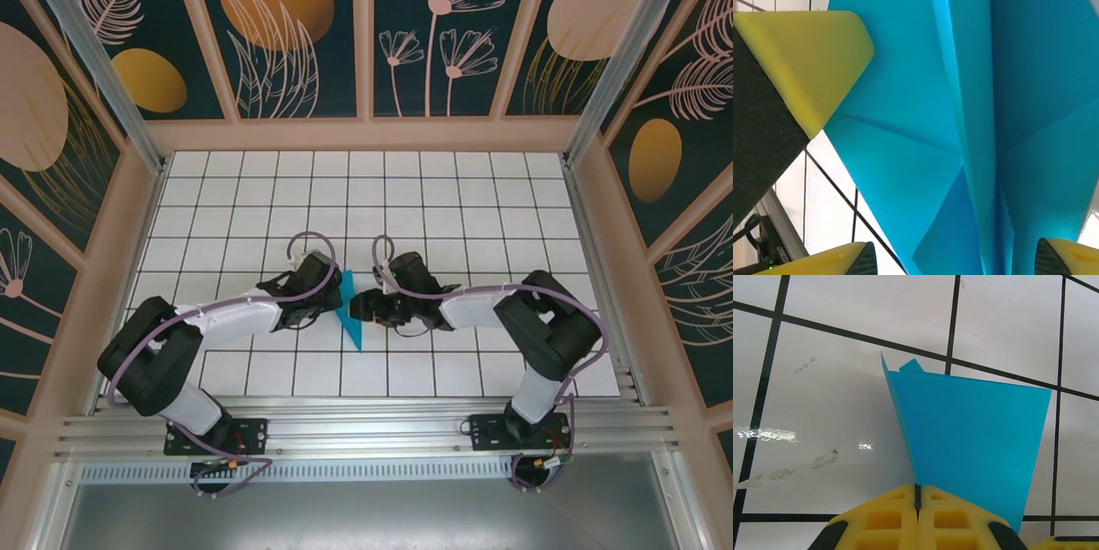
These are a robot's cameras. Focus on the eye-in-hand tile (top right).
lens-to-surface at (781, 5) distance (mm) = 330
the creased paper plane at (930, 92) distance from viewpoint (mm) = 116
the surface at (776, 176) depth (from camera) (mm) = 94
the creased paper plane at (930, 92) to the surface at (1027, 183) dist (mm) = 43
